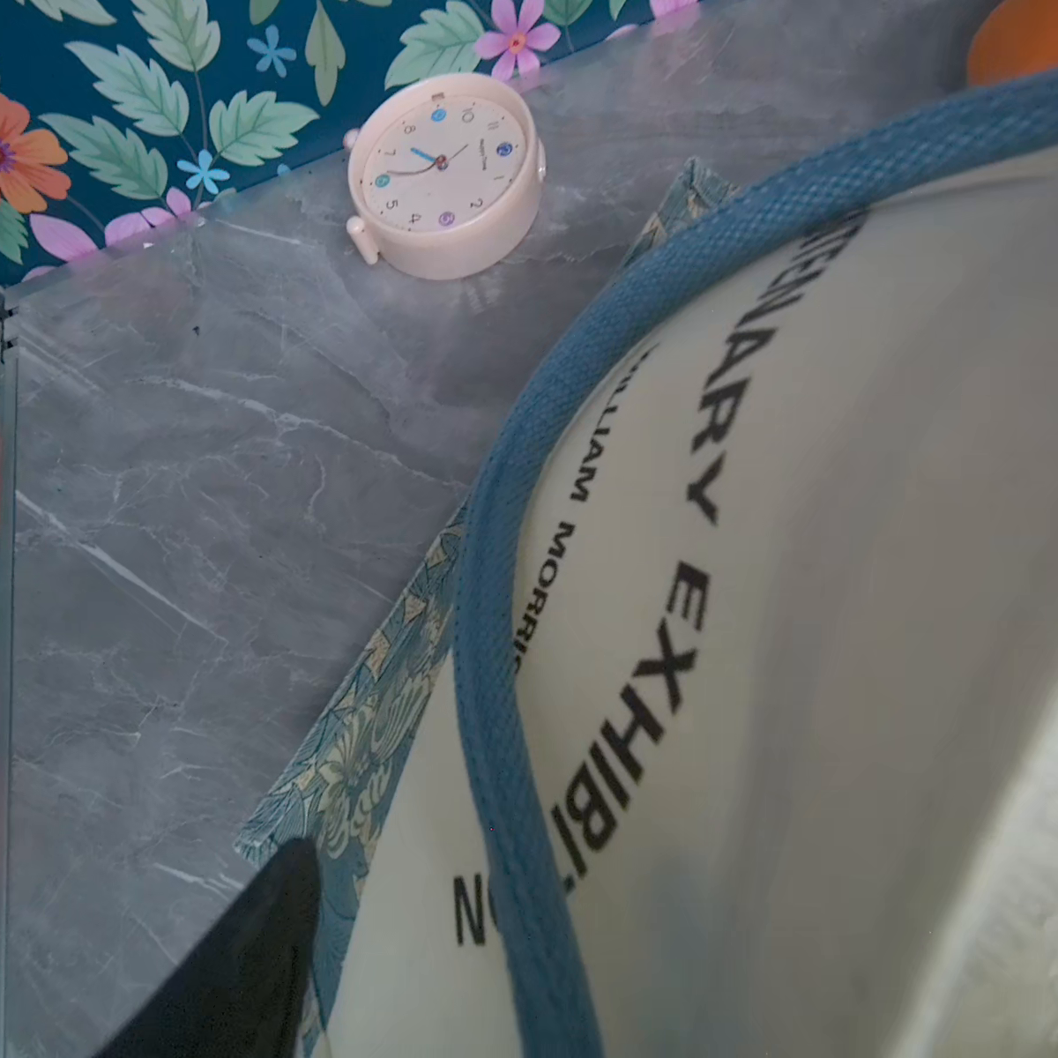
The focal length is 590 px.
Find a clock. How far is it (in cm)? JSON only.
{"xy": [447, 152], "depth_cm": 38.7}
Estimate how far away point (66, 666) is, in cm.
37.2
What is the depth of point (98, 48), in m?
0.38
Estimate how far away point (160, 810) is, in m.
0.33
